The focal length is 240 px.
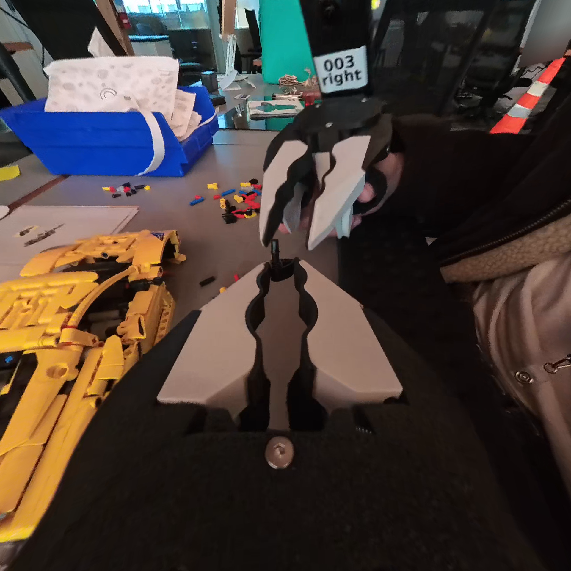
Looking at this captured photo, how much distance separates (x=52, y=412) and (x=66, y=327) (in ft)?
0.147

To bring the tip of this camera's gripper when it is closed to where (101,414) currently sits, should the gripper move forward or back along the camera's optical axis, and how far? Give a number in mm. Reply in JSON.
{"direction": "back", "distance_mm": 93}

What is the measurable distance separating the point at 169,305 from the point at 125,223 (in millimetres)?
191

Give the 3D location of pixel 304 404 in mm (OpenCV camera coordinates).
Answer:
(14, 85, 171)

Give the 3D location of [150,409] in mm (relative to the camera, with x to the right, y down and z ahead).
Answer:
(-34, 32, 61)

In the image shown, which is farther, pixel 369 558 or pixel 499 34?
pixel 499 34

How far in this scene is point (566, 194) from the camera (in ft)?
0.603

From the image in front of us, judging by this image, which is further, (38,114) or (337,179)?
(38,114)

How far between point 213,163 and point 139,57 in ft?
0.758

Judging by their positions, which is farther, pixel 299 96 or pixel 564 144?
pixel 299 96

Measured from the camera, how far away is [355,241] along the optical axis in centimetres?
26.7

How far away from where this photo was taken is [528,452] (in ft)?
0.537

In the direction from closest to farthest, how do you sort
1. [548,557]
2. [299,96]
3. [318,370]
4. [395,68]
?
[318,370], [548,557], [299,96], [395,68]

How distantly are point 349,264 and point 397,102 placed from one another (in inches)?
43.06

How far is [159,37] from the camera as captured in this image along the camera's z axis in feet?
12.612

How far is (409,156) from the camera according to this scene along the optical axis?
25.7cm

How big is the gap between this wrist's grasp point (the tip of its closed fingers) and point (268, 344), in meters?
0.084

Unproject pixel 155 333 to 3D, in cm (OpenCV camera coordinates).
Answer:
(-10.8, 4.0, 20.1)

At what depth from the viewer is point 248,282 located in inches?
4.35

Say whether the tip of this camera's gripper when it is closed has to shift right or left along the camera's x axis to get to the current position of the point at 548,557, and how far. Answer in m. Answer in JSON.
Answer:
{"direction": "right", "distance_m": 0.119}

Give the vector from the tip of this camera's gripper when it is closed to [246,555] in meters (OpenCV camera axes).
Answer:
(-0.006, 0.057, -0.115)

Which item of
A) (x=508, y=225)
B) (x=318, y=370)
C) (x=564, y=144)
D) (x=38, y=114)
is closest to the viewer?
(x=318, y=370)

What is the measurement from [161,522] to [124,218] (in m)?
0.389

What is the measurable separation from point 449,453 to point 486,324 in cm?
24.4

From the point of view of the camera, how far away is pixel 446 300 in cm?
20.9

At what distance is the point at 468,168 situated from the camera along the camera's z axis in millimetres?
256

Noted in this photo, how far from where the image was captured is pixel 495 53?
2.088m
